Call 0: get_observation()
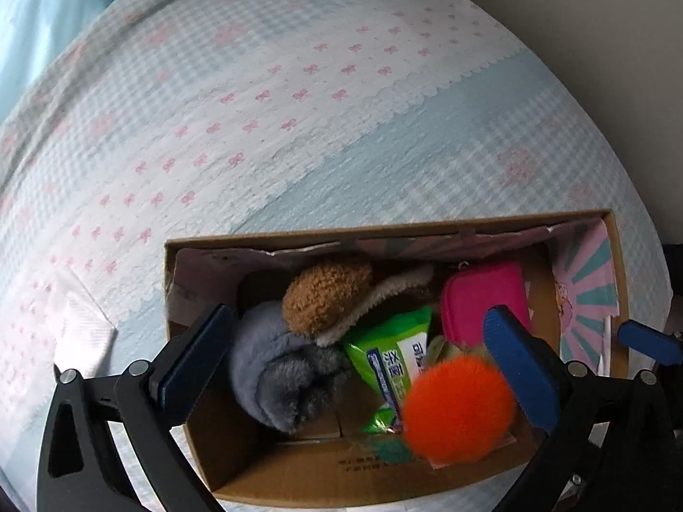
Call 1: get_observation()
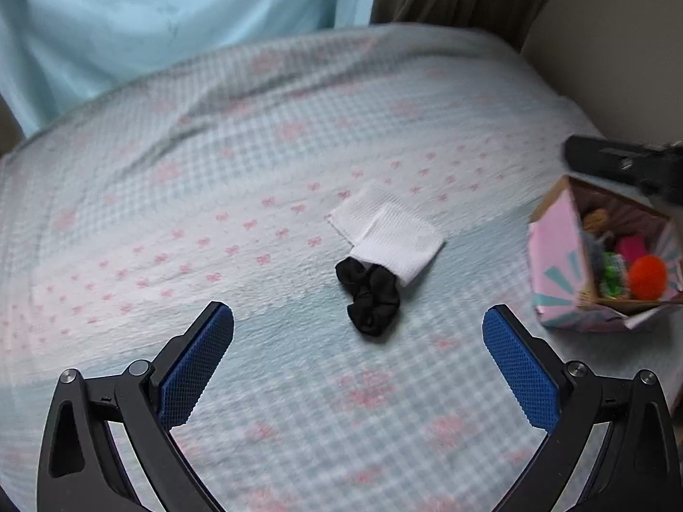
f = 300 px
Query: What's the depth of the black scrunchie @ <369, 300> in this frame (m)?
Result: 0.290 m.
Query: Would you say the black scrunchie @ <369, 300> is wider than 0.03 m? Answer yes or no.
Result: Yes.
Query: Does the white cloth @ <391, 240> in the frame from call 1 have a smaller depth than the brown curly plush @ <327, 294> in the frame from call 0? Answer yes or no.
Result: No.
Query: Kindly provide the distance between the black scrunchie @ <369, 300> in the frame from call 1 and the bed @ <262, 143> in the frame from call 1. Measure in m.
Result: 0.267 m.
